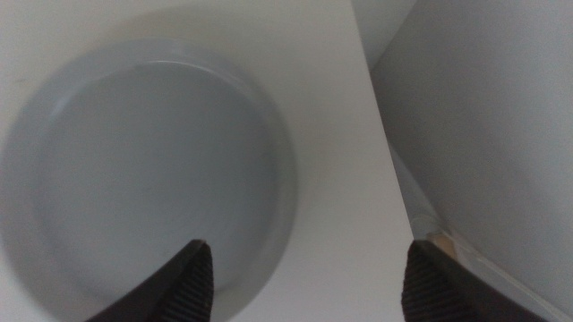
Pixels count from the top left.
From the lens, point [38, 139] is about 27.2 cm away.
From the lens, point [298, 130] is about 26.7 cm away.
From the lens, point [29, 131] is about 27.3 cm away.
